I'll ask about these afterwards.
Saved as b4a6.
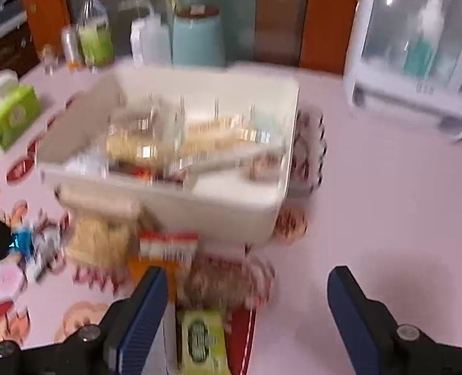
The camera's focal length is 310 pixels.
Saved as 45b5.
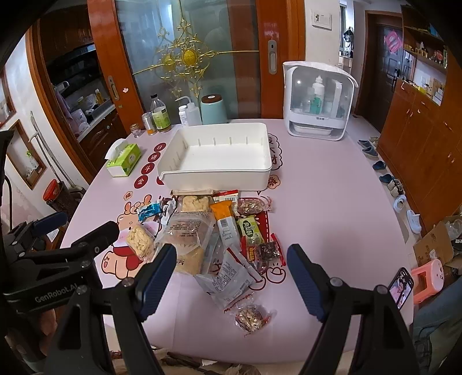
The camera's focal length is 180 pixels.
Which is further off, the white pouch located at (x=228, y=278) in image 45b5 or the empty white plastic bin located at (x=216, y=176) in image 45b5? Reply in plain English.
Probably the empty white plastic bin.
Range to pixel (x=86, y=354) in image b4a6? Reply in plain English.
The depth is 0.069 metres.
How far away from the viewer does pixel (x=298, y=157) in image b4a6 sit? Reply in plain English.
It's about 0.454 metres away.
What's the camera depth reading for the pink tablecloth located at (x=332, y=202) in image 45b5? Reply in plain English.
Roughly 0.440 metres.
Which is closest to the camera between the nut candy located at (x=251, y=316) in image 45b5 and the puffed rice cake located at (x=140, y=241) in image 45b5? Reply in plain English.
The closer one is the nut candy.
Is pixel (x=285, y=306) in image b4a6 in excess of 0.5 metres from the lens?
No
